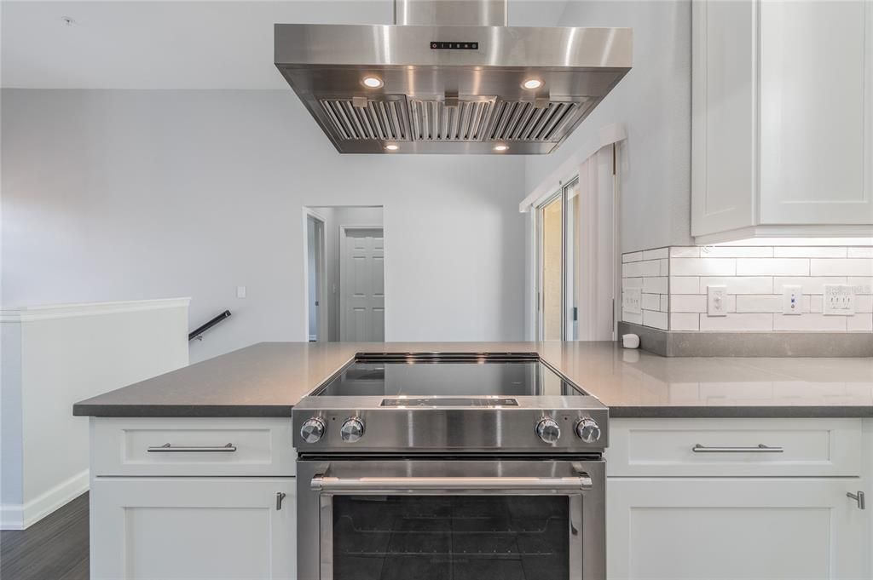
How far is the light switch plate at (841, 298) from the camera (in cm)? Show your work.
Edges: (823, 299), (855, 299)
True span ≈ 11.8 cm
Span in pixels = 855 − 823 = 32 px
Focal length ≈ 450 px
Depth = focal length × true span / span in pixels = 450 × 11.8 / 32 = 165.9 cm
